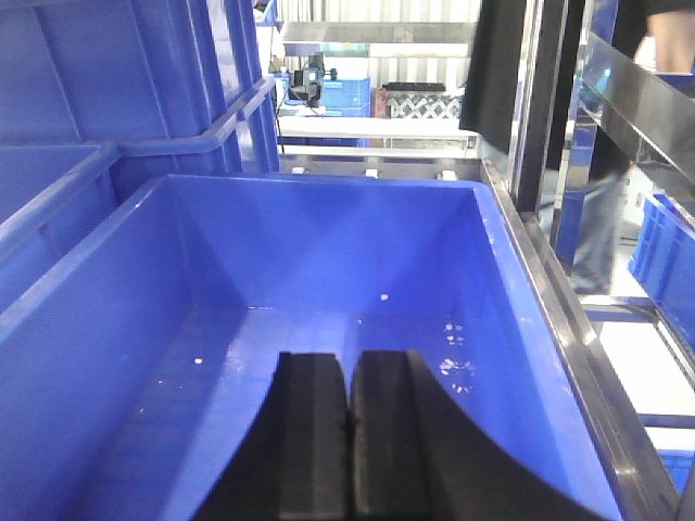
point 278,207 vs point 553,366, which is further away
Answer:
point 278,207
depth from camera for point 344,241
Answer in metres. Roughly is fine. Number only.
Answer:
0.59
the camera and point 160,428 more than 0.34 m apart? (yes/no)
Answer:
Yes.
